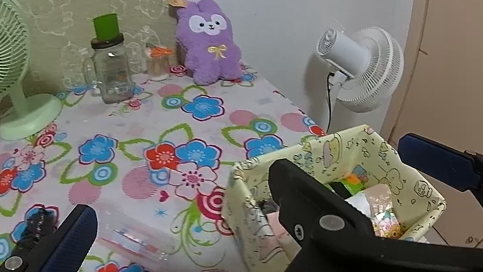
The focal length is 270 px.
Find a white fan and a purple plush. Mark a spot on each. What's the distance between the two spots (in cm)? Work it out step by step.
White fan: pixel (367, 62), depth ≈ 67.2 cm
Purple plush: pixel (204, 28), depth ≈ 57.5 cm
Difference across the image ≈ 48.7 cm
Depth difference = 67.2 - 57.5 = 9.7 cm
Straight-line distance = √(difference across the image² + depth difference²) = √(48.7² + 9.7²) = 49.7 cm
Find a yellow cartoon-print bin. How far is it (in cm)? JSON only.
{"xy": [360, 152], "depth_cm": 30.3}
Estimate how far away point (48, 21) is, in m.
0.519
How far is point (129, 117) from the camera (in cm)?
50.6
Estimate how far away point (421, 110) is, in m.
0.924
